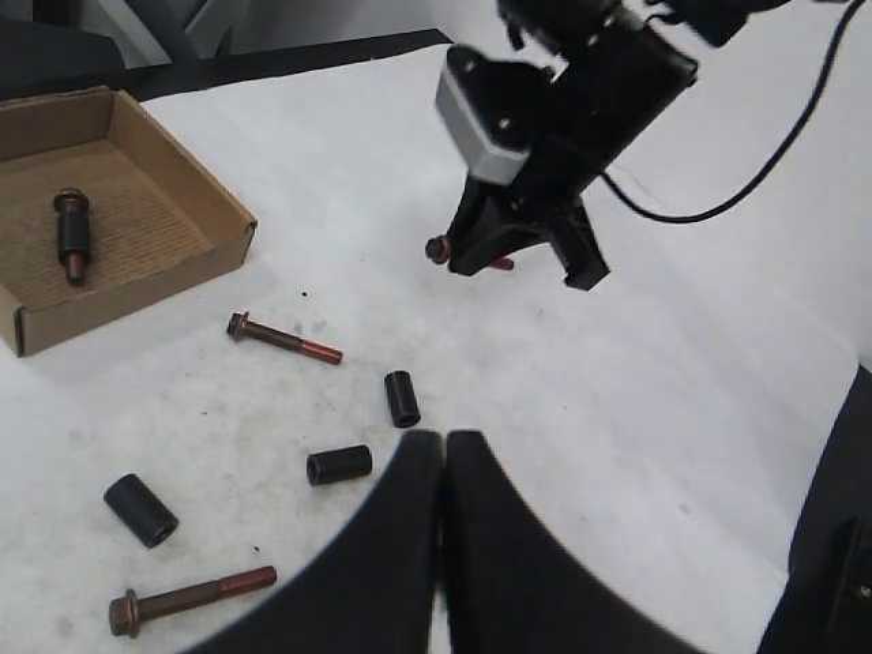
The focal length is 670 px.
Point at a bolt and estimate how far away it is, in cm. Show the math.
Position in the image: (240, 327)
Edge pixels: (229, 323), (341, 351)
Apparent size = √((341 − 229)² + (351 − 323)²) = 115 px
Real size ≈ 7.3 cm
Depth = focal length × real size ÷ apparent size = 670 × 7.3 ÷ 115 = 42.5 cm
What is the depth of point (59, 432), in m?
0.35
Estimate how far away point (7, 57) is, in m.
0.95
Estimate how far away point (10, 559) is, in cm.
30.1
